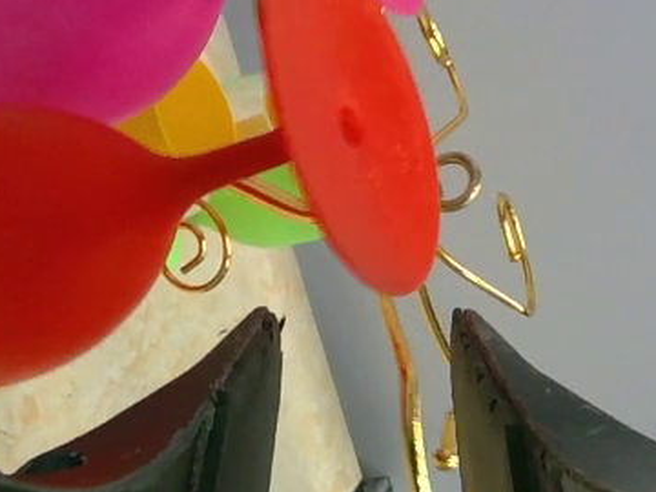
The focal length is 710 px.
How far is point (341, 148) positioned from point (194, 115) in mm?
340

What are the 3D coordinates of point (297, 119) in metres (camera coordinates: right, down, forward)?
(-0.005, -0.022, 0.123)

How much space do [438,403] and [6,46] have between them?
29.55 inches

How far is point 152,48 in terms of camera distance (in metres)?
0.234

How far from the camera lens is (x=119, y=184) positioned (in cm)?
16.8

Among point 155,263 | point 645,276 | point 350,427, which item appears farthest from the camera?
point 350,427

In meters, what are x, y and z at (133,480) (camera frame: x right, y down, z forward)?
(-0.017, 0.021, 0.065)

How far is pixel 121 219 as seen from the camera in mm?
168

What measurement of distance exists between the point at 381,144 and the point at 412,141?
1.6 cm

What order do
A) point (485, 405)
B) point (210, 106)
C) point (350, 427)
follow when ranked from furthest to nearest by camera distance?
1. point (350, 427)
2. point (210, 106)
3. point (485, 405)

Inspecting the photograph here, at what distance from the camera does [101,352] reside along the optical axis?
21.40 inches

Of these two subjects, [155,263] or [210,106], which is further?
[210,106]

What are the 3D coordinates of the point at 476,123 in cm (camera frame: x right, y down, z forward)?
(17.0, -14.0, 80.4)

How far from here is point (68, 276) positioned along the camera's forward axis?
0.557 ft

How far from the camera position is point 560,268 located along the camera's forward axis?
799 mm

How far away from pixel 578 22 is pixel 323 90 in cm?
69.4

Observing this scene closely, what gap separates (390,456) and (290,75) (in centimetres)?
86.6

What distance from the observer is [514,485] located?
0.257 ft

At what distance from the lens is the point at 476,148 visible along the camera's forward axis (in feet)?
2.656

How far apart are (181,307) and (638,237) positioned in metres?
0.487

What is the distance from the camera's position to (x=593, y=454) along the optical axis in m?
0.075

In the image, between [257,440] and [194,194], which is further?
[194,194]
